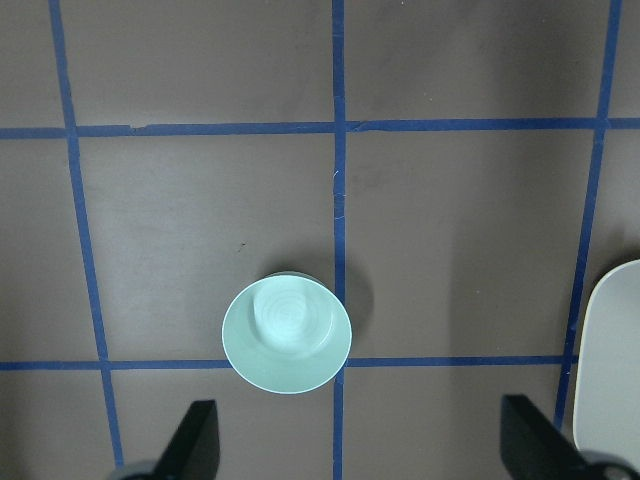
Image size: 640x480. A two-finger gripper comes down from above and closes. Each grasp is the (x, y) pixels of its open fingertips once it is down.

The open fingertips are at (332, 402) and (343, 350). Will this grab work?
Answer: No

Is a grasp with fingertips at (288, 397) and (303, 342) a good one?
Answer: Yes

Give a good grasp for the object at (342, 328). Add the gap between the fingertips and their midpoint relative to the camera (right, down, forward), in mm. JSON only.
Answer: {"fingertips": [[275, 395], [282, 342]], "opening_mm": 60, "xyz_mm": [-43, 130, 466]}

